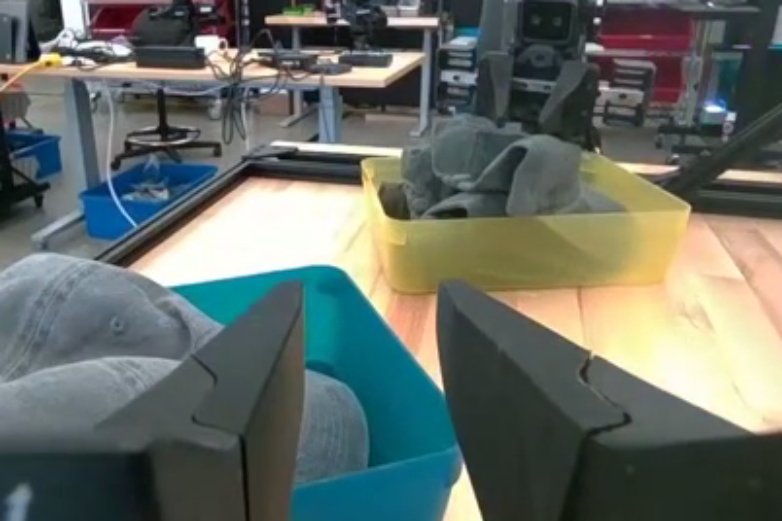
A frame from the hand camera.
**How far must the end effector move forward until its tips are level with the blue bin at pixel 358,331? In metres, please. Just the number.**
0.240

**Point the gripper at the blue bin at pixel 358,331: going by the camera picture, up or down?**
down

